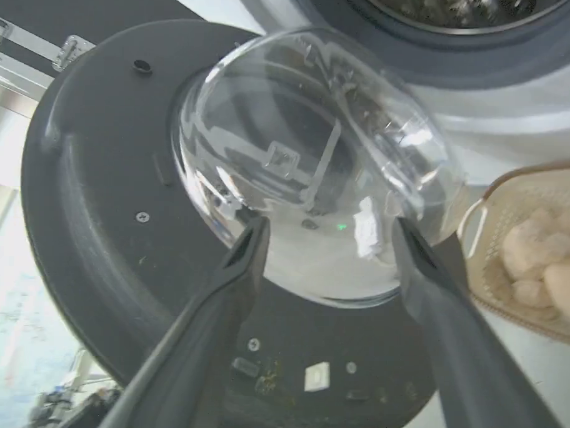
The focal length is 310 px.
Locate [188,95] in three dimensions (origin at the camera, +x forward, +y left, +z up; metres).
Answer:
(0.250, 0.077, 0.095)

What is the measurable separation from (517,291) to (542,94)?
0.978 ft

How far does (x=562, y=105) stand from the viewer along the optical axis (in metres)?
0.317

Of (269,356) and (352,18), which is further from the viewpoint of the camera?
(352,18)

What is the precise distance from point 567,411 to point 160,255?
0.590 meters

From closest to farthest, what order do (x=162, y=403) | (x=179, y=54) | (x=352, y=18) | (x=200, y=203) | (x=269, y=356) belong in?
(x=162, y=403)
(x=269, y=356)
(x=200, y=203)
(x=179, y=54)
(x=352, y=18)

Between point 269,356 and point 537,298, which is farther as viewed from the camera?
point 537,298

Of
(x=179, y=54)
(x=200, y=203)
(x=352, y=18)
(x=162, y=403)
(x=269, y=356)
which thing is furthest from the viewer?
(x=352, y=18)

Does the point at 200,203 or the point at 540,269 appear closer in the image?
the point at 200,203

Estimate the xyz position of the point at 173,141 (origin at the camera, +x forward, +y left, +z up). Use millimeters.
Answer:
(230, 80, 53)

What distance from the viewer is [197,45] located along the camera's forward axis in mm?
286

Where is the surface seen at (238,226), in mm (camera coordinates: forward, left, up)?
(210, 31, -8)

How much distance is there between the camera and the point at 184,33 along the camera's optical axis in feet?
0.941

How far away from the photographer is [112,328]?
0.578 ft

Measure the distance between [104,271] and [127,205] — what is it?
4.1 cm

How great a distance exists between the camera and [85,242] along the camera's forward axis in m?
0.187

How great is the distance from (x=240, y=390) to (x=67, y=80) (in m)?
0.232

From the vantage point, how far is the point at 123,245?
187mm

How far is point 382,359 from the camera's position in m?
0.221

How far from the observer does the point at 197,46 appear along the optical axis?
0.285 m

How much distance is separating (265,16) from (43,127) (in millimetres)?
347

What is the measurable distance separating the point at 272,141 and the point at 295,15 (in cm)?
28.7

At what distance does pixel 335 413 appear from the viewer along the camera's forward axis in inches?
7.45
